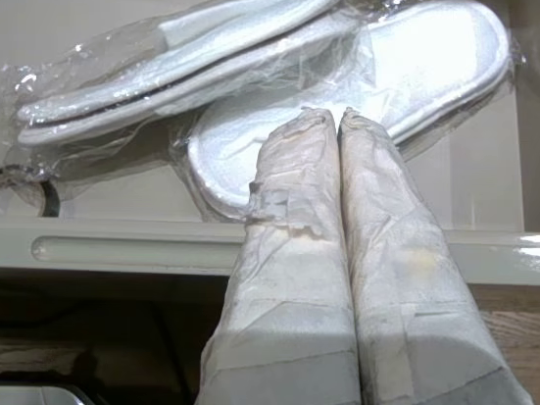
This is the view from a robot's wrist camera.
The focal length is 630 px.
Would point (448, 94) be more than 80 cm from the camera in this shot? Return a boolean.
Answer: False
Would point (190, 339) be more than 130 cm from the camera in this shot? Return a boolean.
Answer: False
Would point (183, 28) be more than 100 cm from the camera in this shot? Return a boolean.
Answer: False
